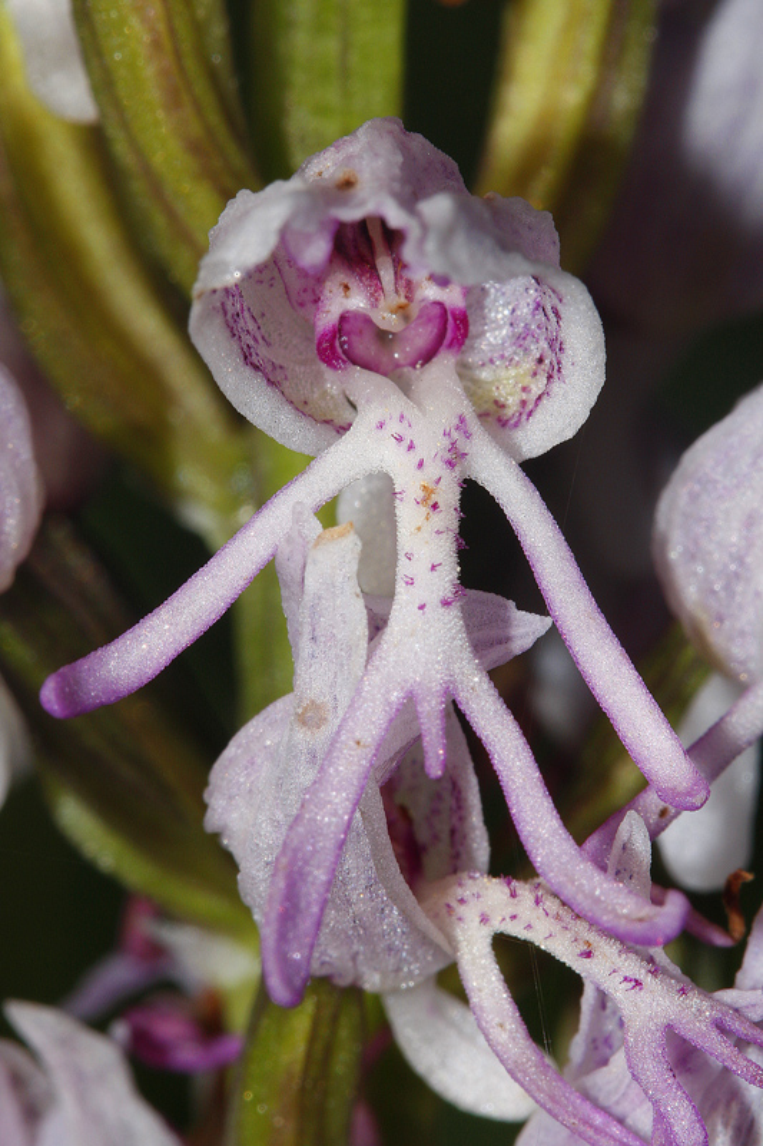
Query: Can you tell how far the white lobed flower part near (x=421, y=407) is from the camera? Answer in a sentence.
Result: The white lobed flower part near (x=421, y=407) has a depth from the camera of 0.06 m.
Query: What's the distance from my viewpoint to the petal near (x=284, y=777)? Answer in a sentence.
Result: From the lens, the petal near (x=284, y=777) is about 0.06 m away.
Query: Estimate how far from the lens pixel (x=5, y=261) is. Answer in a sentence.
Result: The camera sees pixel (x=5, y=261) at a depth of 0.07 m.
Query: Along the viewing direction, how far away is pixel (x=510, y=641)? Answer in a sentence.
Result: The z-distance from the camera to pixel (x=510, y=641) is 0.06 m.
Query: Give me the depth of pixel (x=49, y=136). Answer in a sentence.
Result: The camera sees pixel (x=49, y=136) at a depth of 0.07 m.
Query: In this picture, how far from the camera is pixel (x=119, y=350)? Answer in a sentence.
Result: The camera is separated from pixel (x=119, y=350) by 0.07 m.
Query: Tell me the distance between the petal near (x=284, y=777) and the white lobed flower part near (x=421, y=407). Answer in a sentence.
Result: The white lobed flower part near (x=421, y=407) lies at a distance from the petal near (x=284, y=777) of about 0.01 m.
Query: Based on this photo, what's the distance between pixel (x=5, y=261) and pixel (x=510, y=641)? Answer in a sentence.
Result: Taking depth into account, pixel (x=5, y=261) and pixel (x=510, y=641) are 0.02 m apart.
